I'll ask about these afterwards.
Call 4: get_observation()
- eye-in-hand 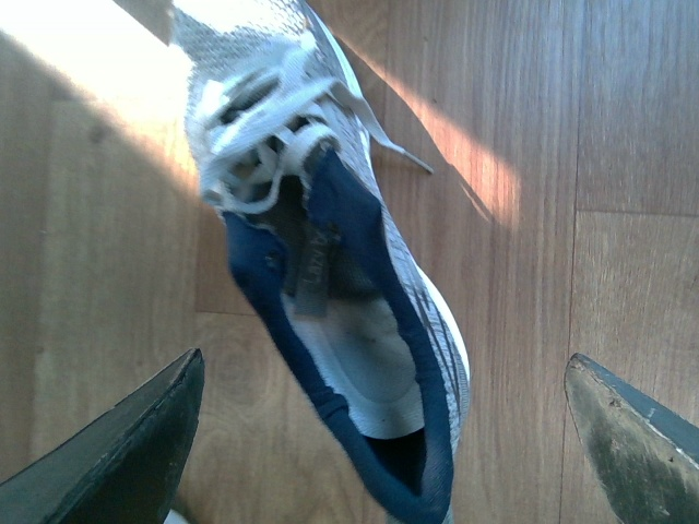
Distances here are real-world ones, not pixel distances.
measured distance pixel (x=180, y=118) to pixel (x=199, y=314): 12.1 centimetres
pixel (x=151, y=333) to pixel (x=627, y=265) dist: 27.8 centimetres
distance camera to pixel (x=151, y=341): 26.7 centimetres
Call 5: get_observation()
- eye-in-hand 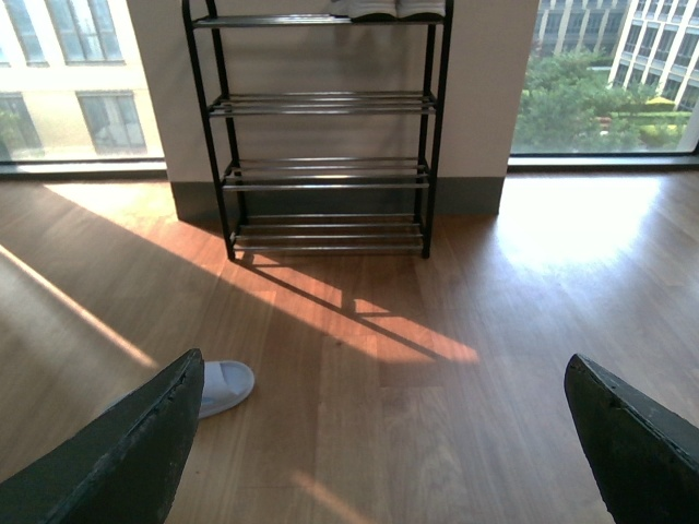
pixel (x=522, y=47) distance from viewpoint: 105.3 centimetres
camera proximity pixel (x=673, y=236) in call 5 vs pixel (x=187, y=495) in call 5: pixel (x=187, y=495) in call 5
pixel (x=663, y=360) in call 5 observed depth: 79.6 centimetres
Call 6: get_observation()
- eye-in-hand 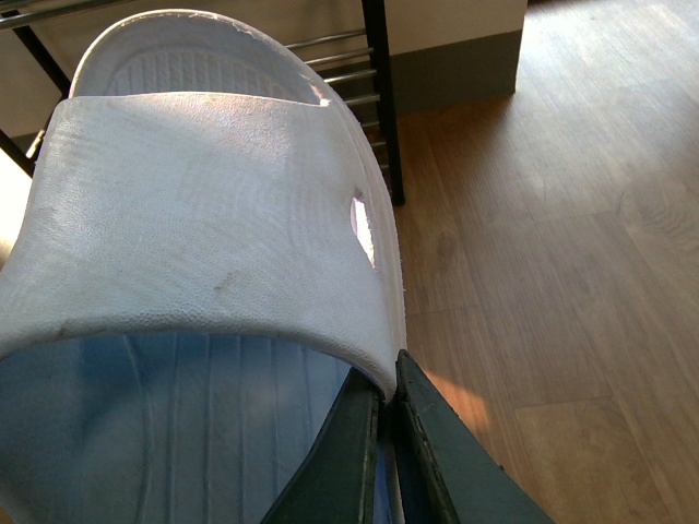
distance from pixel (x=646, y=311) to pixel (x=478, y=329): 21.6 centimetres
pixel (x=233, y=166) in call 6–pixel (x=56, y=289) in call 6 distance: 3.9 centimetres
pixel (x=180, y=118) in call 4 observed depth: 26.6 centimetres
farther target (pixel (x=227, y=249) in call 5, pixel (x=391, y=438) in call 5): pixel (x=227, y=249) in call 5
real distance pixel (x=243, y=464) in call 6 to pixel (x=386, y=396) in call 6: 5.2 centimetres
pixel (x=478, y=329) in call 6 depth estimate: 58.4 centimetres
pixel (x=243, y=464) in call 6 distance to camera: 11.3 centimetres
